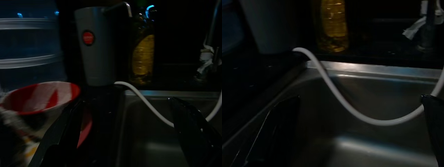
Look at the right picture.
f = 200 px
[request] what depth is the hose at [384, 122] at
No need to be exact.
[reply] 40 cm
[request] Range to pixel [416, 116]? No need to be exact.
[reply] 37 cm
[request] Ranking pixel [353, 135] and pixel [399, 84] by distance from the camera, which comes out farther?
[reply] Pixel [353, 135]
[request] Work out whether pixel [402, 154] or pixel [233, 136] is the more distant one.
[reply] Pixel [402, 154]
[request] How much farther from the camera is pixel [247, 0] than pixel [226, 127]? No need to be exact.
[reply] 12 cm
